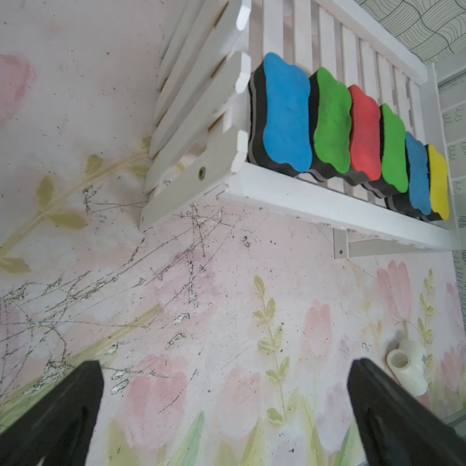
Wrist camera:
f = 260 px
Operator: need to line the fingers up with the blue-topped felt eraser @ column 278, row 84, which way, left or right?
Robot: Pretty sure it's right.
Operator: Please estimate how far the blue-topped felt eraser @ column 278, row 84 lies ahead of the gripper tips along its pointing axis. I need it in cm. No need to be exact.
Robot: It's 12 cm.
